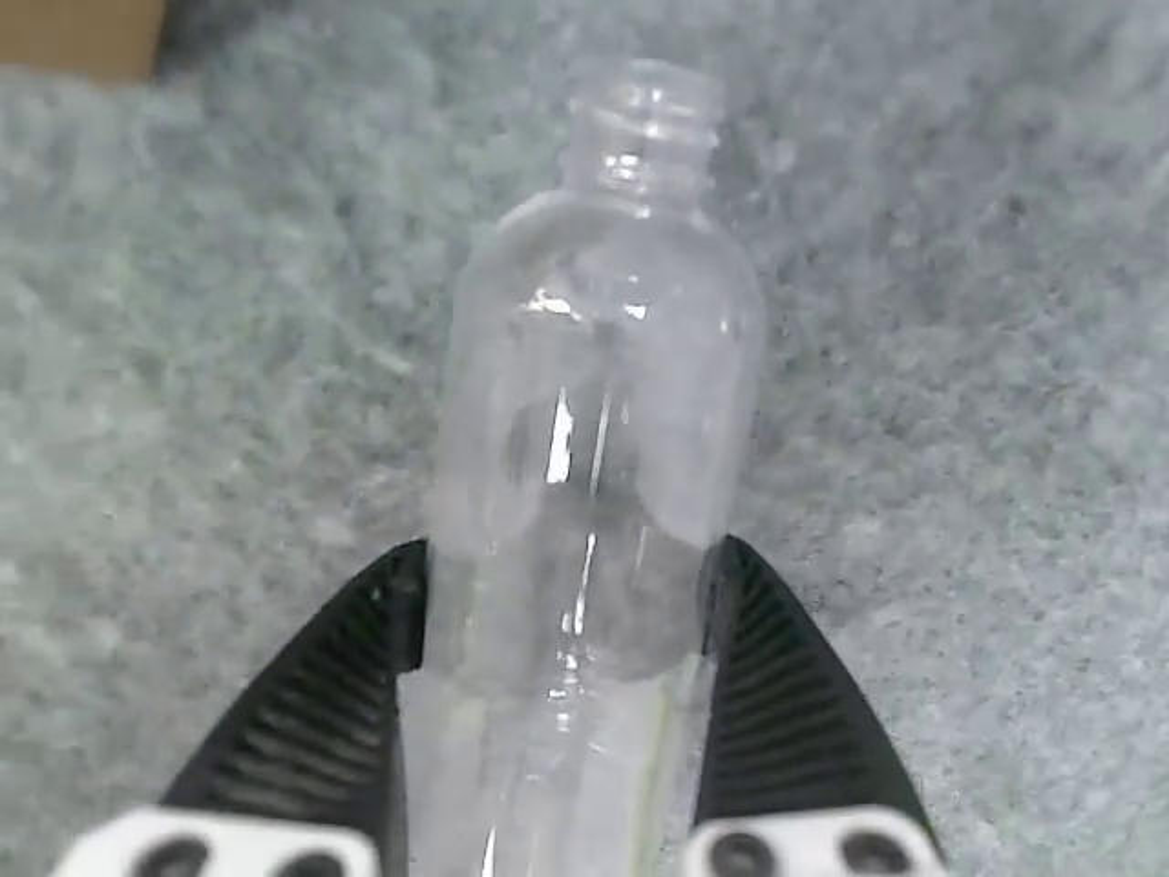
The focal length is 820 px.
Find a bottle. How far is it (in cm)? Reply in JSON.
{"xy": [607, 333], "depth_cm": 12.0}
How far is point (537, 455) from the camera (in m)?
0.125
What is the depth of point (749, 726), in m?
0.096
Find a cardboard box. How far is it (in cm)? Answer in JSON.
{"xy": [112, 50], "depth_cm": 10.8}
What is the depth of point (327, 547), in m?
0.139
